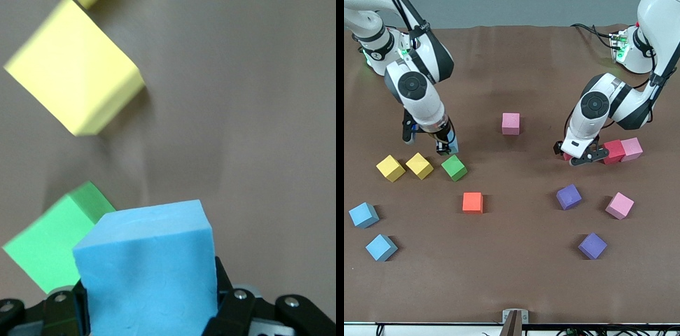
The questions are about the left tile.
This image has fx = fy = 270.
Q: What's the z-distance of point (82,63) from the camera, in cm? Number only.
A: 17.5
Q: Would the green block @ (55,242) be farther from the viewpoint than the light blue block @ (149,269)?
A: yes
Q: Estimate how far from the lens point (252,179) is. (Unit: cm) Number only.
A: 24.7
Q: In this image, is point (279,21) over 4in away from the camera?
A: yes
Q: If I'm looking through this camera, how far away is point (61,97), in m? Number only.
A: 0.178
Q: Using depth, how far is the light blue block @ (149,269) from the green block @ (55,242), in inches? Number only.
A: 4.2
